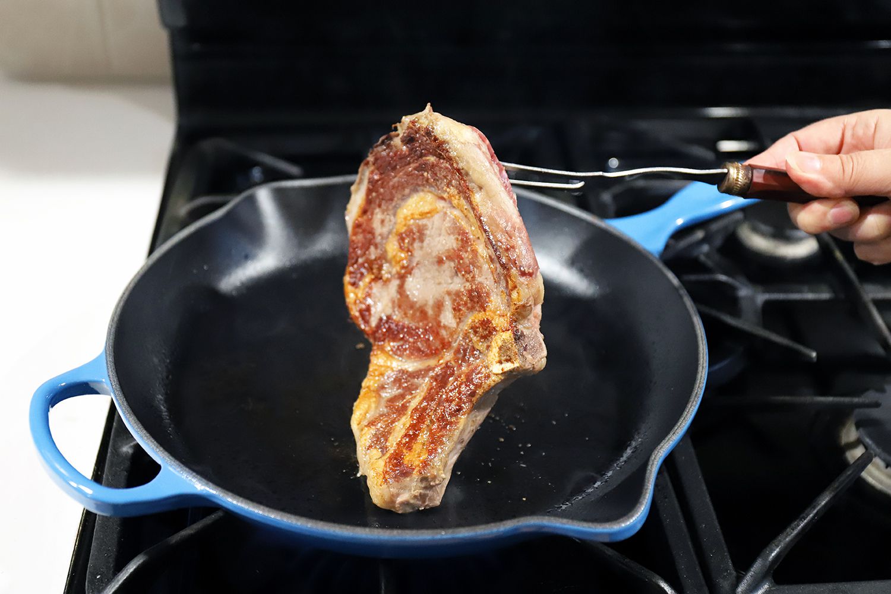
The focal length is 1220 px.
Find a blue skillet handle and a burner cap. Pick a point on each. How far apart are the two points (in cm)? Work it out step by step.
Blue skillet handle: at (81, 485), depth ~ 51.8 cm
Burner cap: at (774, 234), depth ~ 75.6 cm
Offset in the image plane ~ 37.9 cm
Depth offset = 75.6 - 51.8 = 23.8 cm
Distance = sqrt(offset in the image plane**2 + depth offset**2) = sqrt(37.9**2 + 23.8**2) = 44.8 cm
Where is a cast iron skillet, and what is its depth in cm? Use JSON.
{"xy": [299, 375], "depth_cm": 65.6}
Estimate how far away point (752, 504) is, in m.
0.61
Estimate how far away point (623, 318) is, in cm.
69.4
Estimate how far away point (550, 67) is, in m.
0.84
